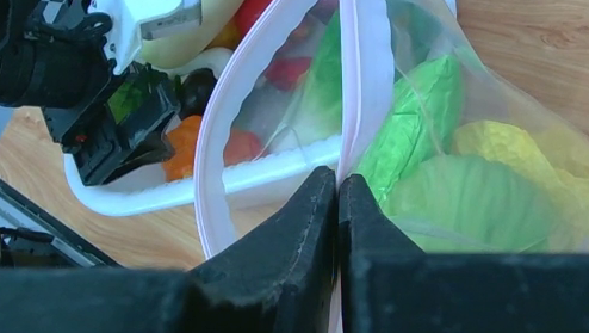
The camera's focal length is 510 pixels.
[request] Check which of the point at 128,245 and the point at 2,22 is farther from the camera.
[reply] The point at 128,245.
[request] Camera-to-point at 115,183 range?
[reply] 17 in.
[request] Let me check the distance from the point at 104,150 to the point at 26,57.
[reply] 3 in.
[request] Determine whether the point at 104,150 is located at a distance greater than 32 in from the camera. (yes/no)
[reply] No.
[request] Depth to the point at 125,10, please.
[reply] 13 in.
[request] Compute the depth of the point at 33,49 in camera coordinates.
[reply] 13 in.
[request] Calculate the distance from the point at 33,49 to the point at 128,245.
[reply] 12 in.
